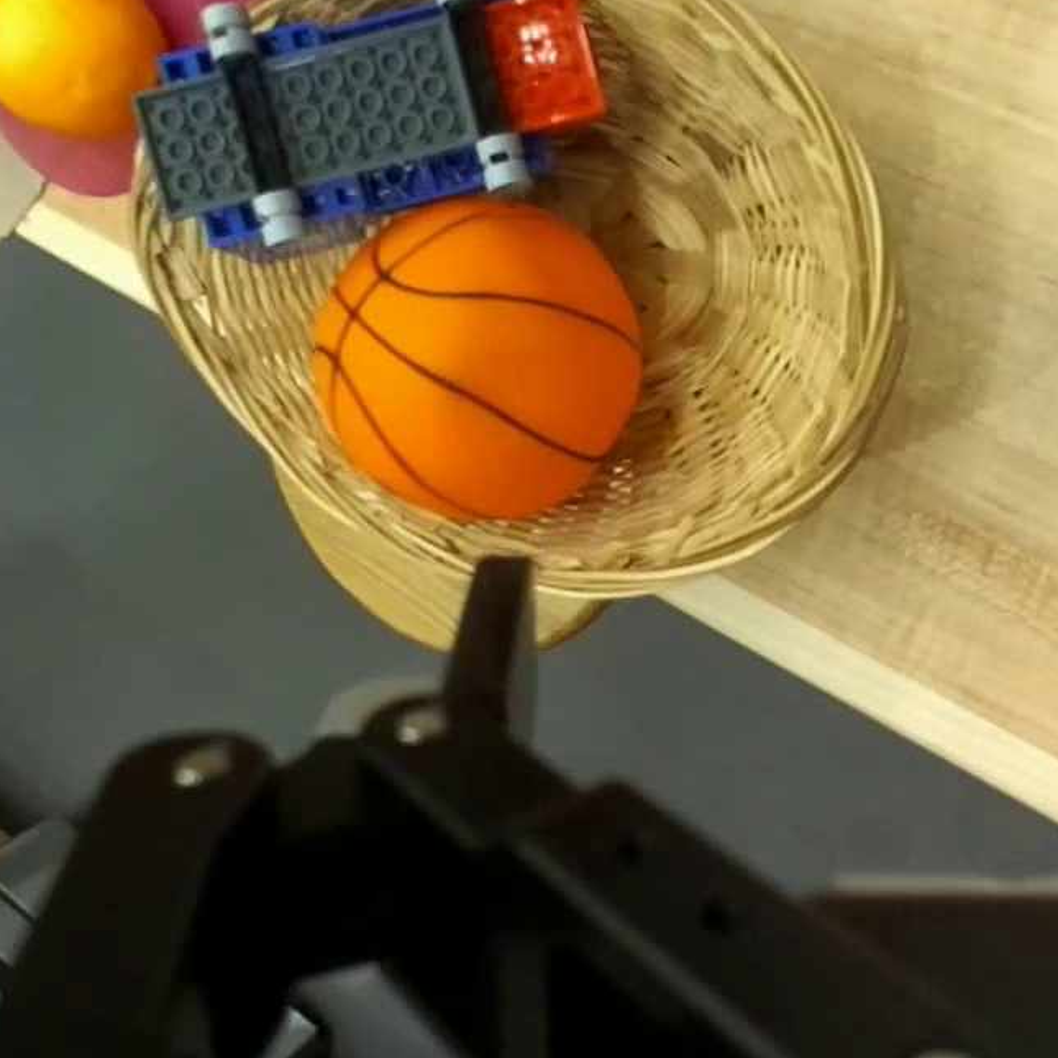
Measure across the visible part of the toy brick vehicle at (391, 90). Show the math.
Physical span ≈ 11.2 cm
Opposite edges: (146, 152), (588, 41)
Span in the image = √((588 − 146)² + (152 − 41)²) = 456 px
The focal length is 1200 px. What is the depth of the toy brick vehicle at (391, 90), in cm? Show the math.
Distance = focal length × physical span / span in the image = 1200 × 11.2 / 456 = 29.5 cm
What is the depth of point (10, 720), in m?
2.391
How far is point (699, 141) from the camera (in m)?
0.324
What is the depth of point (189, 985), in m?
0.083
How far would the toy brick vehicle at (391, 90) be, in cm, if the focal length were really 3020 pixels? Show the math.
Distance = focal length × physical span / span in the image = 3020 × 11.2 / 456 = 74.2 cm
